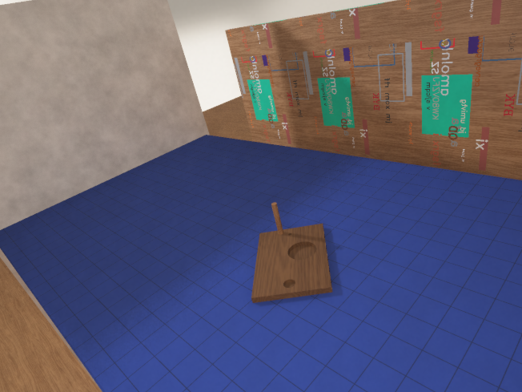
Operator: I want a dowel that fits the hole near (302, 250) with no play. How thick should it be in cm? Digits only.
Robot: 4
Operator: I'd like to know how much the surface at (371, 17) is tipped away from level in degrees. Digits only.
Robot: 90
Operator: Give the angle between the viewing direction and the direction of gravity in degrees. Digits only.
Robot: 63
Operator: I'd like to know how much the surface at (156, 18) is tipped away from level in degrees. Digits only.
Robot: 90
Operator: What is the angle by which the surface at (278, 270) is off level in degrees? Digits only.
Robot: 0
